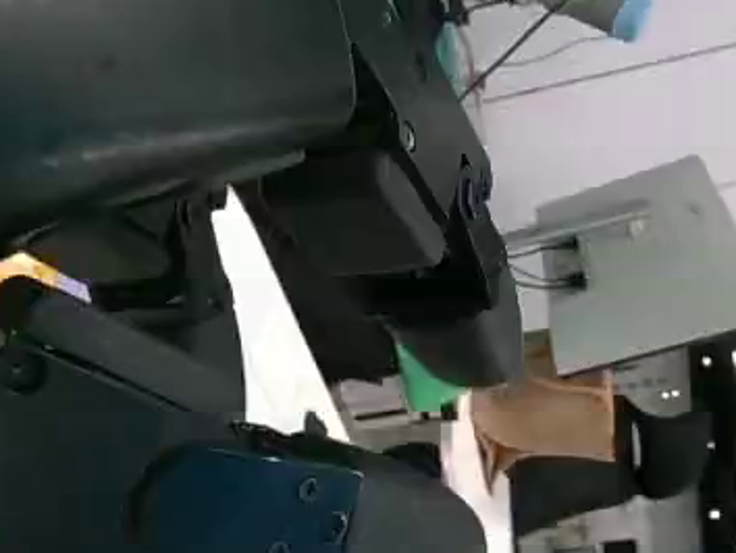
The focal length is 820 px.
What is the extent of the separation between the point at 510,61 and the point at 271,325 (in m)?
1.621

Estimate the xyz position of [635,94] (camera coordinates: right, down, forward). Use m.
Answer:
(0.684, -0.465, 2.140)

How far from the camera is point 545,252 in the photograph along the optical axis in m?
1.561

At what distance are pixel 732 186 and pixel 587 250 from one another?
0.939 metres

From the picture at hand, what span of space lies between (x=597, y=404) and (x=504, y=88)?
1.123 metres

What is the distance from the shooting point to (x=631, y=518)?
16.835 feet

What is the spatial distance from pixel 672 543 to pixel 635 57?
394.6 centimetres

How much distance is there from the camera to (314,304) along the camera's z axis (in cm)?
95.3

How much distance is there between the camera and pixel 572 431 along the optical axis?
51.44 inches

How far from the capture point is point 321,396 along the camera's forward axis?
788mm

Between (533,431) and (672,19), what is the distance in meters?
1.223

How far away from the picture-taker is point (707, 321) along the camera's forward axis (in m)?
1.246

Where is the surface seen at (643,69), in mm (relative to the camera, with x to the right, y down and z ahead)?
(690, -518, 2099)

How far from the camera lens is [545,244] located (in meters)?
1.548

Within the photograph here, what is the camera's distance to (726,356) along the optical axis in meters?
5.301

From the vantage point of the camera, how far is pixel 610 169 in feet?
7.391

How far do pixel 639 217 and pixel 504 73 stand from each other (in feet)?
2.688

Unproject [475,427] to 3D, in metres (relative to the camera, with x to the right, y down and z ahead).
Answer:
(0.173, 0.245, 1.313)
